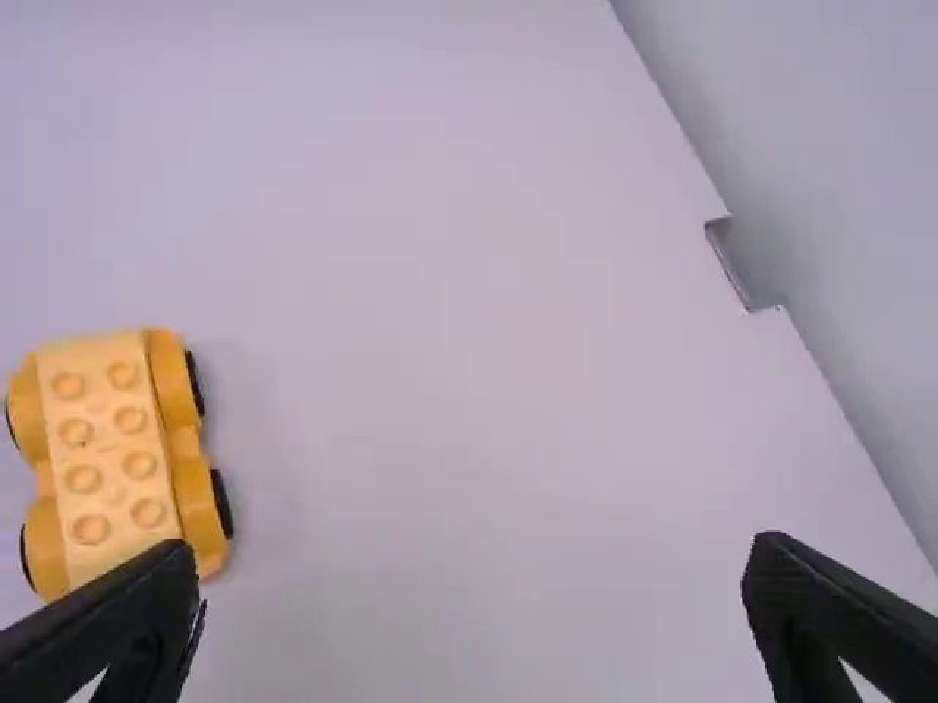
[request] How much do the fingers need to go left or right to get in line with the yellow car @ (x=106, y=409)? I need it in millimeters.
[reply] 124 mm left
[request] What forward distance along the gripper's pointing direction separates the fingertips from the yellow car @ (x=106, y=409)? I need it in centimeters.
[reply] 9 cm
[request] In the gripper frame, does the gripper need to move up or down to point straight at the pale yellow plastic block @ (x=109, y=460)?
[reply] down
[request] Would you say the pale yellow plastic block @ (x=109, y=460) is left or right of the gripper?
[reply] left
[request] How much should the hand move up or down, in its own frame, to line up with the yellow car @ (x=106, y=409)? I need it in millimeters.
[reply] 26 mm down
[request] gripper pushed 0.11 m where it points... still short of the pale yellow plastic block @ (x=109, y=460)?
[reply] no
